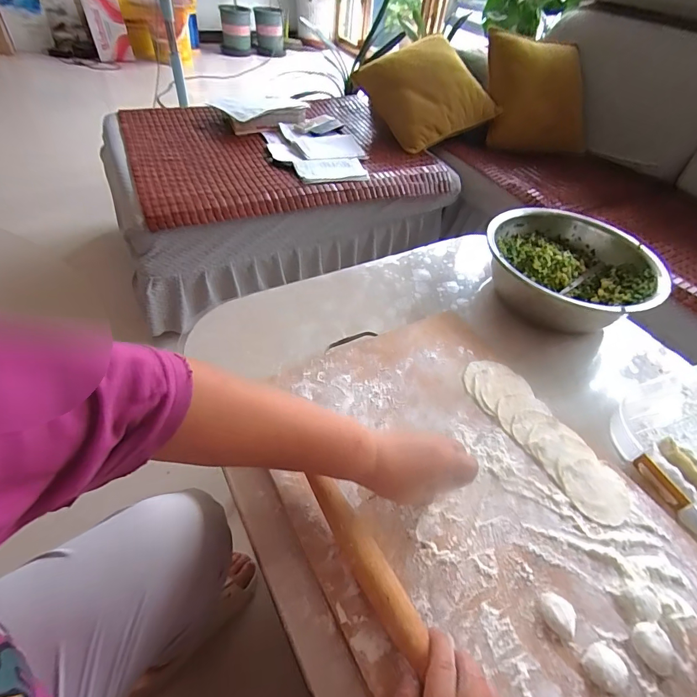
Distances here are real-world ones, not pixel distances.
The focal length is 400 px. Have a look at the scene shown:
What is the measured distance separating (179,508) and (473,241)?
1202 mm

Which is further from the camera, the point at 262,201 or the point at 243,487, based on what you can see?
the point at 262,201

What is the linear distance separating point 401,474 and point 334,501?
7.7 cm

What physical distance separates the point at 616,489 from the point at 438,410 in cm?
20.8

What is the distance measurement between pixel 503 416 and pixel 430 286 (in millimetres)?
287

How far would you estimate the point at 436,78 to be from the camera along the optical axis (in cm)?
127.1

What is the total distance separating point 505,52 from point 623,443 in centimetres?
130.9

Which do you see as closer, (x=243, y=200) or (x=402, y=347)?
(x=402, y=347)

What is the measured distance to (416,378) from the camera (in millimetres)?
524

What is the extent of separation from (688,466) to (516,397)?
20.8 cm

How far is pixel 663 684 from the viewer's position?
0.33 m

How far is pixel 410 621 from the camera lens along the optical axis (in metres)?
0.32

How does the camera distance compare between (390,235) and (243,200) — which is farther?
(390,235)

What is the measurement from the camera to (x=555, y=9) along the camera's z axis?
1847mm

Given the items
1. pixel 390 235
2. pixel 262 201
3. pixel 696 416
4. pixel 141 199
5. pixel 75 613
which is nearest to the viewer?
pixel 75 613

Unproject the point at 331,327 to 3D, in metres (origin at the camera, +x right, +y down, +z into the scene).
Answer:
(-0.026, -0.032, 0.596)

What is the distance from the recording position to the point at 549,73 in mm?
1319

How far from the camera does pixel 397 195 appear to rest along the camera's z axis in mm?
1117

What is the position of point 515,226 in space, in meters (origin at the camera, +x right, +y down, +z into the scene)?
(0.304, -0.222, 0.725)

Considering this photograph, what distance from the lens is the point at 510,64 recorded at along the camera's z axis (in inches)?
50.41

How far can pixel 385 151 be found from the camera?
1.26 metres

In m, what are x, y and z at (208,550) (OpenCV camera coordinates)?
(-0.153, 0.221, 0.433)

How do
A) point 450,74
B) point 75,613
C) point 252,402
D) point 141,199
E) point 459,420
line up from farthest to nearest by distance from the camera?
1. point 450,74
2. point 141,199
3. point 459,420
4. point 75,613
5. point 252,402
